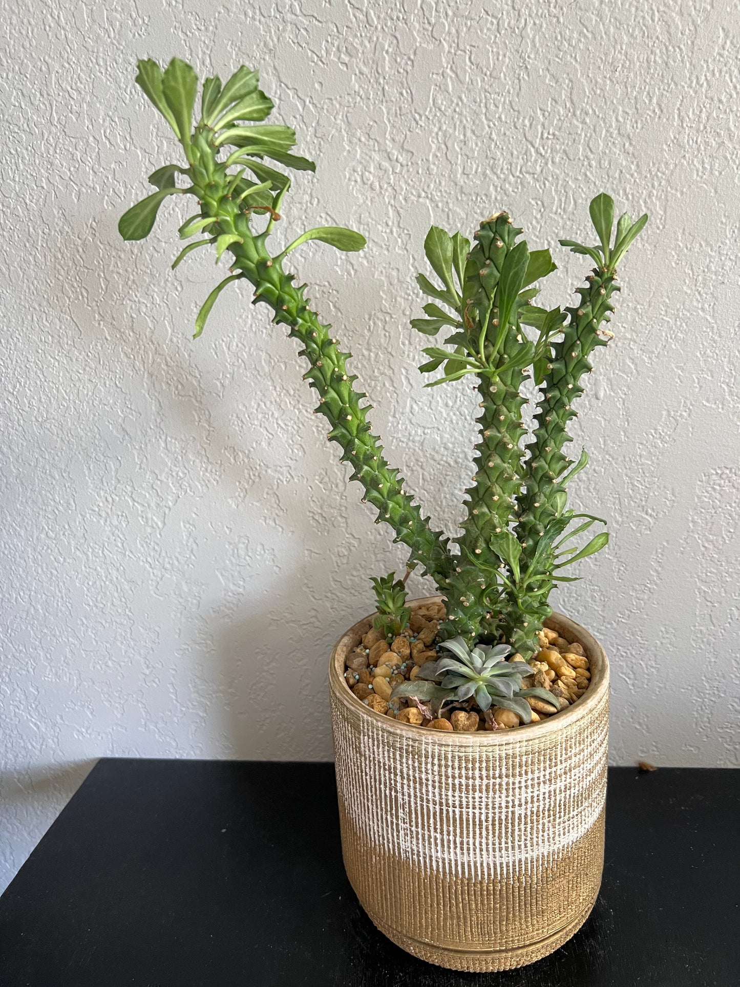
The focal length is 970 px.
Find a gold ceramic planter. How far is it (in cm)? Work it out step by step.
Location: (473, 821)
Endpoints: (332, 652), (568, 937)
Size in the image = √((568 - 332)² + (937 - 652)²) = 370 px
Actual size ≈ 17.1 cm
Depth = focal length × actual size / size in the image = 970 × 17.1 / 370 = 44.8 cm
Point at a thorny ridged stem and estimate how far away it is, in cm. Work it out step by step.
Location: (490, 441)
Endpoints: (472, 639), (502, 213)
Size in the image = √((502 - 472)² + (639 - 213)²) = 427 px
Actual size ≈ 19.8 cm
Depth = focal length × actual size / size in the image = 970 × 19.8 / 427 = 45.0 cm
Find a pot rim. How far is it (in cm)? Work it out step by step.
Location: (479, 735)
Endpoints: (331, 686), (607, 692)
Size in the image = √((607 - 331)² + (692 - 686)²) = 276 px
Actual size ≈ 13.0 cm
Depth = focal length × actual size / size in the image = 970 × 13.0 / 276 = 45.7 cm
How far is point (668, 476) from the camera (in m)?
0.552
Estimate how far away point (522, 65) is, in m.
0.493
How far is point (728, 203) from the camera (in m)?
0.504
